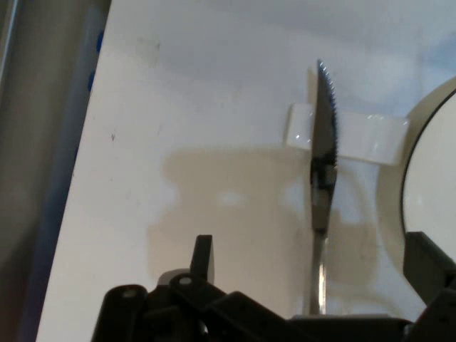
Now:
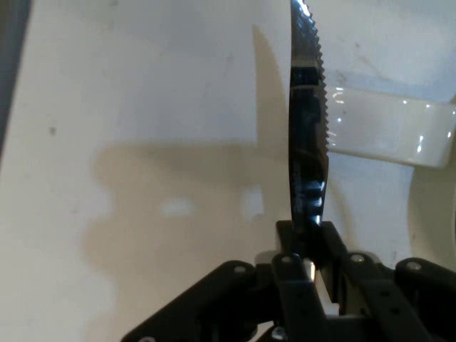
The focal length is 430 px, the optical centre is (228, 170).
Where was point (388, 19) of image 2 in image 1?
[358, 52]
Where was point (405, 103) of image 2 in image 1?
[369, 118]
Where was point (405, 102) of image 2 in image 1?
[369, 117]
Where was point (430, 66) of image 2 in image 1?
[391, 88]
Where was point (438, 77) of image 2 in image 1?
[398, 96]
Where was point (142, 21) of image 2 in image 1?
[176, 57]
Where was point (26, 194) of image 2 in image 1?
[93, 183]
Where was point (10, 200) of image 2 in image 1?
[82, 187]
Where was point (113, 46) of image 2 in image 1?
[155, 76]
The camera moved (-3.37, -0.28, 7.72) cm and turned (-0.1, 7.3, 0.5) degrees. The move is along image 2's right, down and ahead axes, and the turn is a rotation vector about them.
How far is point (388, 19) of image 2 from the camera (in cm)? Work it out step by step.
Match in image 1: (358, 52)
Lens distortion: small
Corrected for the turn = (358, 52) rotated by (0.1, -7.3, -0.5) degrees = (299, 54)
Parallax in x = 299 - 388 = -89 px
Pixels from centre = 299 - 228 = 71 px
Depth = (focal length * move right - pixels from centre * move ahead) / parallax = (430 * (-3.37) - 71 * 7.72) / (-89) = (-1449.1 - 548.12) / (-89) = -1997.22 / (-89) = 22.4 cm
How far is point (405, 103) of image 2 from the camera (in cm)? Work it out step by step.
Match in image 1: (369, 118)
Lens distortion: small
Corrected for the turn = (369, 118) rotated by (0.1, -7.3, -0.5) degrees = (310, 118)
Parallax in x = 310 - 405 = -95 px
Pixels from centre = 310 - 228 = 82 px
Depth = (focal length * move right - pixels from centre * move ahead) / parallax = (430 * (-3.37) - 82 * 7.72) / (-95) = (-1449.1 - 633.04) / (-95) = -2082.14 / (-95) = 21.9 cm
